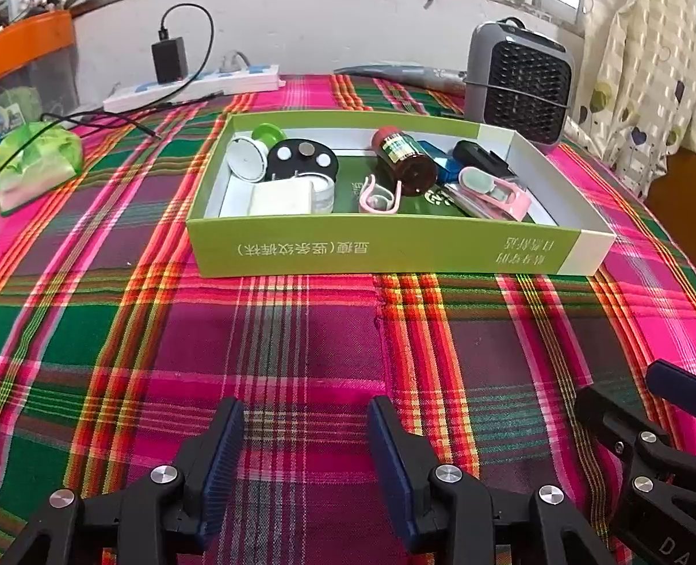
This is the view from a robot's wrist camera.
Input: depth of the green bag at (38, 164)
(in cm)
Output: I'd say 20.5 cm.
Input: Which is closer to the camera if you compare the grey heater at (518, 86) and the pink clip at (383, 199)?
Output: The closer one is the pink clip.
Input: Estimate the distance between the camera and the pink case at (495, 192). (in cm)
Output: It's 20.8 cm away.
Input: Is the camera more than 40 cm away from the white case at (282, 198)?
Output: No.
